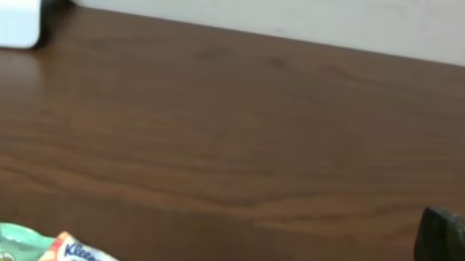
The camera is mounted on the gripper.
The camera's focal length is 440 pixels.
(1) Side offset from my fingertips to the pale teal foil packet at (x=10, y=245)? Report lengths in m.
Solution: 0.098 meters left, roughly.
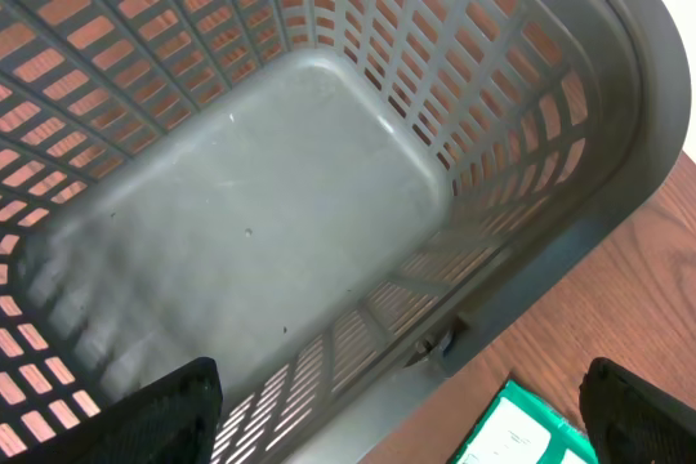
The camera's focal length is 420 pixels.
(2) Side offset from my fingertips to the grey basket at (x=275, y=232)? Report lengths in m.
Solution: 0.121 meters left, roughly.
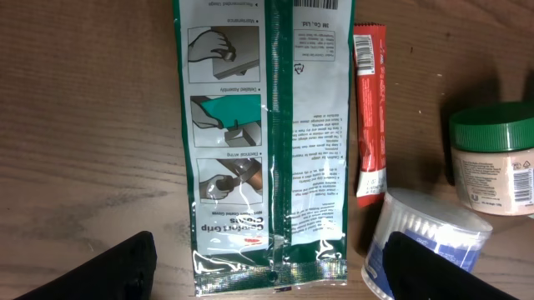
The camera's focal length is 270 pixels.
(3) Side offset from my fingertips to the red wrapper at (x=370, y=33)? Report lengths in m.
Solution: 0.083 meters right, roughly.
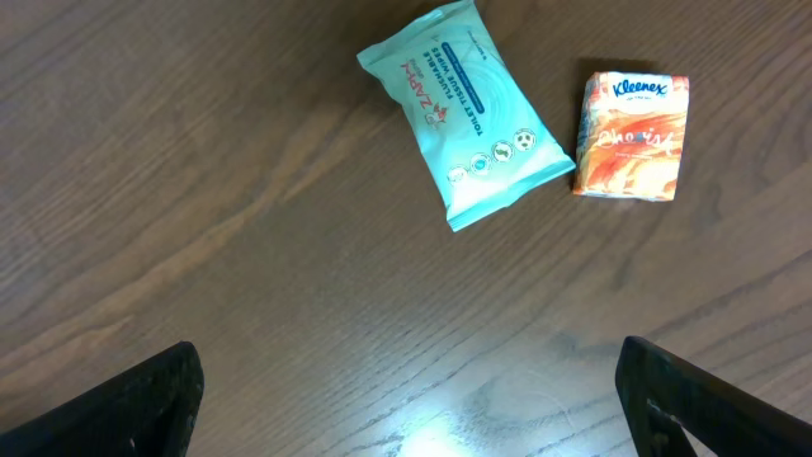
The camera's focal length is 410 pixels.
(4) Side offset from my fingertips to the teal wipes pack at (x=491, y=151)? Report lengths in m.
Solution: 0.053 meters right, roughly.
